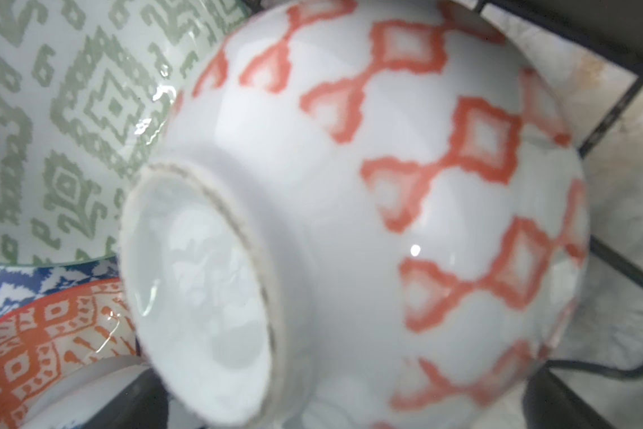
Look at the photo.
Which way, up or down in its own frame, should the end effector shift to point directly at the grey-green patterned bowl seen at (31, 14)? up
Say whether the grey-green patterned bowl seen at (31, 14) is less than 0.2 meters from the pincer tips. yep
